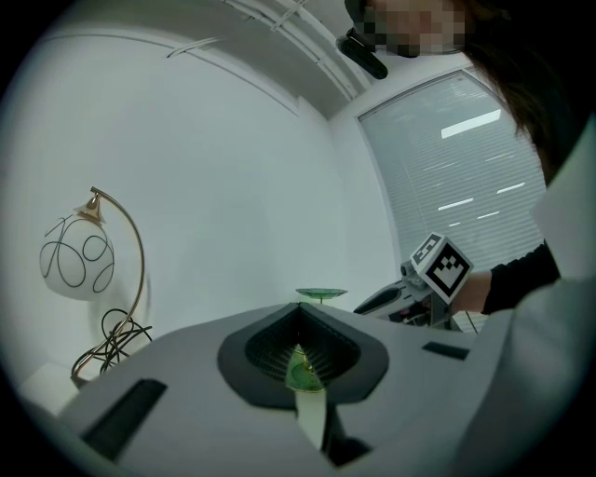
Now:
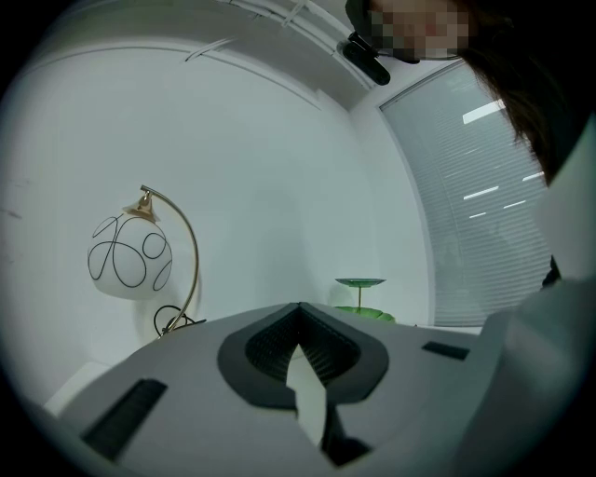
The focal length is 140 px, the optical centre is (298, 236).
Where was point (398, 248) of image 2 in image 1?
[366, 257]
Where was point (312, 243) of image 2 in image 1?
[271, 251]
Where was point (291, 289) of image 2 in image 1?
[245, 299]
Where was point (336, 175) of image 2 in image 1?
[305, 182]
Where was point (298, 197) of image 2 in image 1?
[259, 202]
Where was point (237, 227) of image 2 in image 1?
[188, 232]
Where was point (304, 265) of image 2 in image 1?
[260, 274]
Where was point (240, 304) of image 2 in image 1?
[188, 312]
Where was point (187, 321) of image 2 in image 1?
[134, 326]
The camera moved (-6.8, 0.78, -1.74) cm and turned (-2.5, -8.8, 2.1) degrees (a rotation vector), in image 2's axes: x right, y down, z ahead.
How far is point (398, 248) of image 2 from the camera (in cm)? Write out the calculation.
In image 1: (366, 257)
Lens distortion: too large to triangulate
Depth ≈ 71.7 cm
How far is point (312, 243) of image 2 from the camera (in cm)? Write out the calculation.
In image 1: (271, 251)
Lens distortion: small
With the camera's turn undone = (271, 251) rotated by (2.5, 8.8, -2.1) degrees = (293, 245)
Parallax in x = 293 − 312 = -19 px
Pixels from centre = 293 − 298 = -5 px
Depth = (focal length × move right − pixels from centre × move ahead) ÷ parallax = (140 × (-6.8) − (-5) × (-1.74)) ÷ (-19) = (-952 − 8.7) ÷ (-19) = -960.7 ÷ (-19) = 50.6 cm
